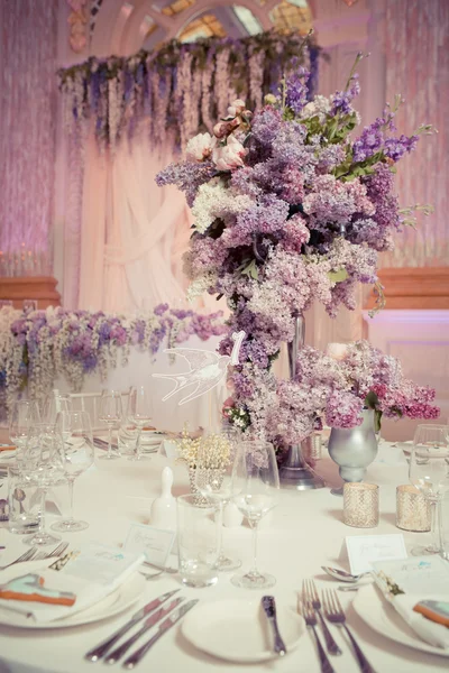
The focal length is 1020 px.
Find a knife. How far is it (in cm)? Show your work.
Position in the image: (127, 626)
Endpoints: (88, 660), (179, 589)
Size in pixels = √((179 − 88)² + (660 − 589)²) = 115 px
Physical size ≈ 14.7 cm
Distance from the camera = focal length × physical size / size in pixels = 1020 × 14.7 / 115 = 130.4 cm
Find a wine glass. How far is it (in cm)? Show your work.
Position in the image: (257, 503)
Endpoints: (253, 588), (260, 441)
Size in pixels = √((260 − 253)² + (588 − 441)²) = 147 px
Physical size ≈ 22.7 cm
Distance from the camera = focal length × physical size / size in pixels = 1020 × 22.7 / 147 = 157.5 cm
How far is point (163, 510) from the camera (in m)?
1.78
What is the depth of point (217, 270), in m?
2.25
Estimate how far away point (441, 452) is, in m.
1.71
